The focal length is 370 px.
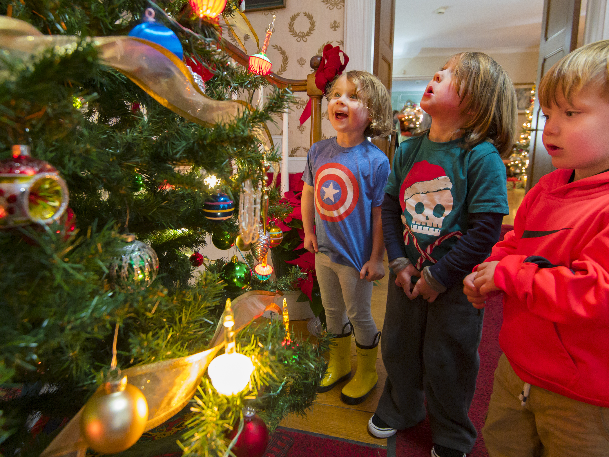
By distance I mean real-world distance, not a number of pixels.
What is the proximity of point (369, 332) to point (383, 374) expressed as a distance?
29cm

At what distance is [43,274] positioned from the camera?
0.33 meters

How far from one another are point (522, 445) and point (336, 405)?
0.59 m

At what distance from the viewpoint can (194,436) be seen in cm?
50

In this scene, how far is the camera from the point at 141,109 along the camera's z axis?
2.20ft

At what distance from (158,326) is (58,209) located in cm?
27

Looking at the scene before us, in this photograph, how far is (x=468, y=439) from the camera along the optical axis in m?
1.00

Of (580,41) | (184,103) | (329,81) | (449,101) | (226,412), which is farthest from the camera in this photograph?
(580,41)

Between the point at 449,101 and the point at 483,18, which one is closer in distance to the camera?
the point at 449,101

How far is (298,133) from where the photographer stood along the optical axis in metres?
2.69

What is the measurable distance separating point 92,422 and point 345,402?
39.4 inches

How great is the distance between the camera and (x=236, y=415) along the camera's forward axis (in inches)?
21.0

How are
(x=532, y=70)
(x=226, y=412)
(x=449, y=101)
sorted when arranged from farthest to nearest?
1. (x=532, y=70)
2. (x=449, y=101)
3. (x=226, y=412)

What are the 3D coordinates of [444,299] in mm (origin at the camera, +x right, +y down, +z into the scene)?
(355, 182, 966)

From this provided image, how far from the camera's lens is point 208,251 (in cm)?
206

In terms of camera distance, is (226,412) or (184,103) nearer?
(184,103)

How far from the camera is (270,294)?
0.70 metres

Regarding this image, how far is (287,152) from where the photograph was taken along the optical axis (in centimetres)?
122

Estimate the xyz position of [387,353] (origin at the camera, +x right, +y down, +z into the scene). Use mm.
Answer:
(237, 360, 1076)

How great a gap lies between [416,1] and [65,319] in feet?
18.0

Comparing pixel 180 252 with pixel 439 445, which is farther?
pixel 439 445

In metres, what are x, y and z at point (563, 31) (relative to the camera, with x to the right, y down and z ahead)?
(1.82, -1.39, 2.72)

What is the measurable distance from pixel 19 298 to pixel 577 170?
890 millimetres
